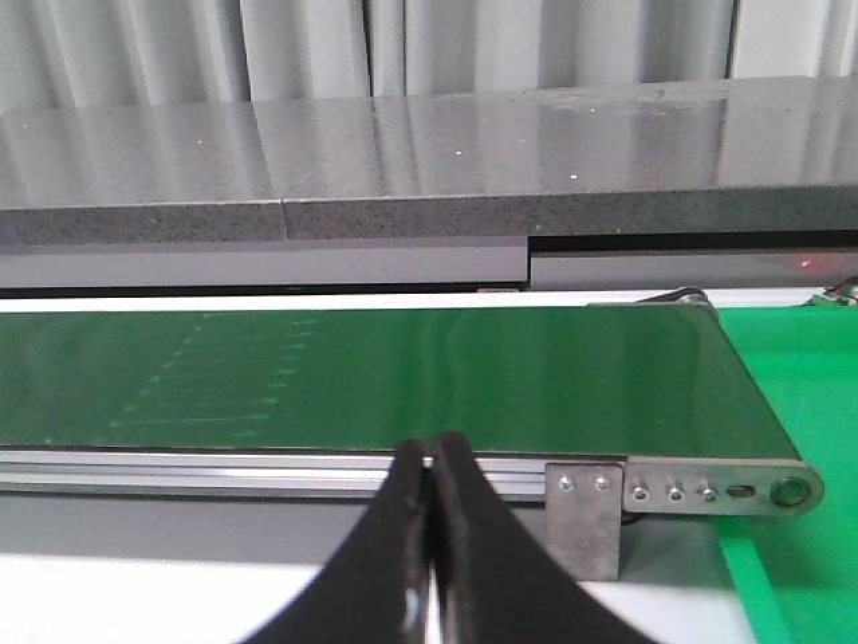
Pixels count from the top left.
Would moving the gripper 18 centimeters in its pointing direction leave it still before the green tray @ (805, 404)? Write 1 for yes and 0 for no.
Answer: 1
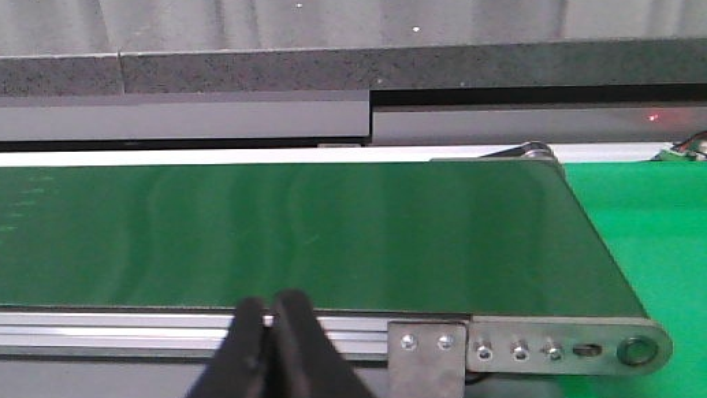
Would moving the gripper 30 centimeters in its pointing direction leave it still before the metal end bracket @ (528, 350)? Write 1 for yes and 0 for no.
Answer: 0
